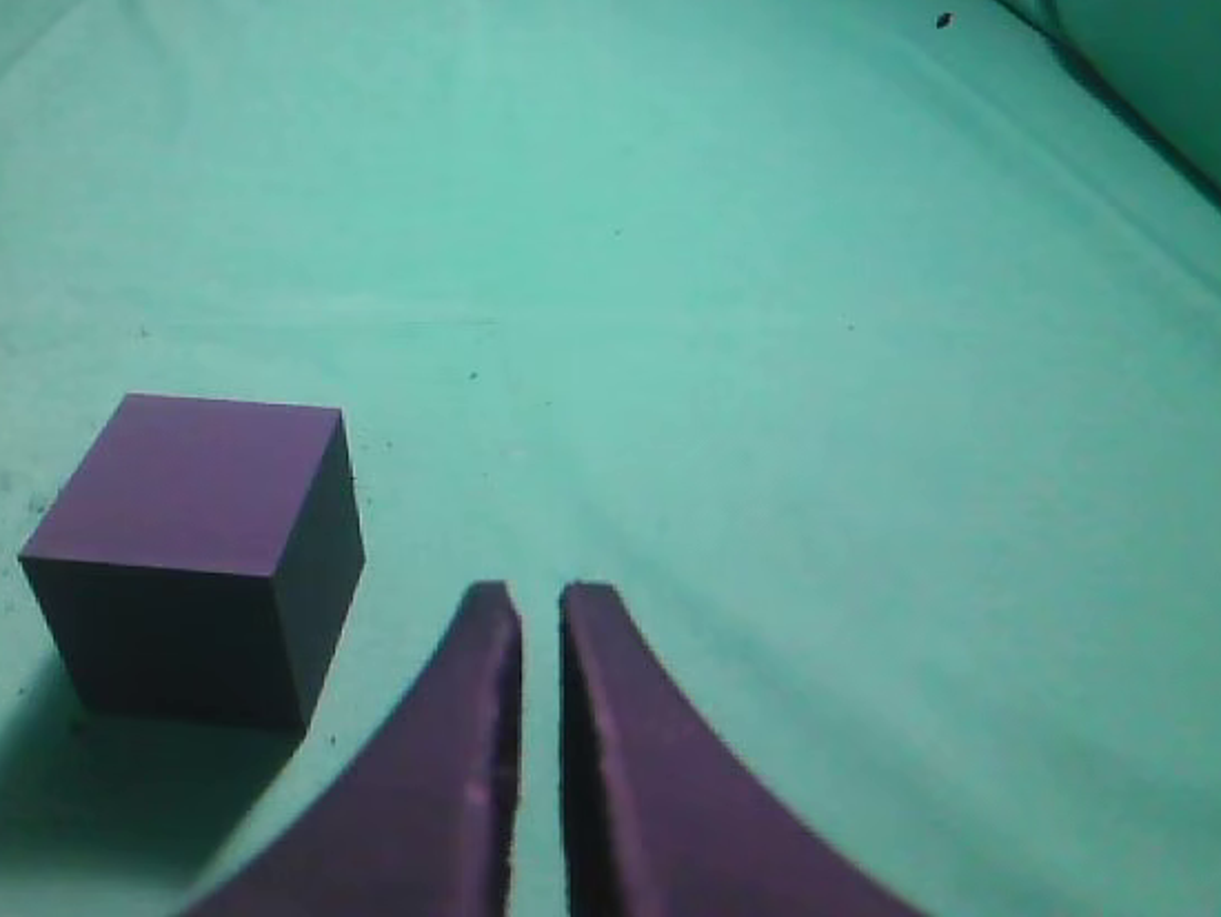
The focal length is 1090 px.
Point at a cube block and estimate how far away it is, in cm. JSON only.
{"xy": [198, 558], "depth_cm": 22.3}
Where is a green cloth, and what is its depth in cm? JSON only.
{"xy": [758, 296], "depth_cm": 38.8}
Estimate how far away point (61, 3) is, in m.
0.65
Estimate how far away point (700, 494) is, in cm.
30.9
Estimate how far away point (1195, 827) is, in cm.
22.8
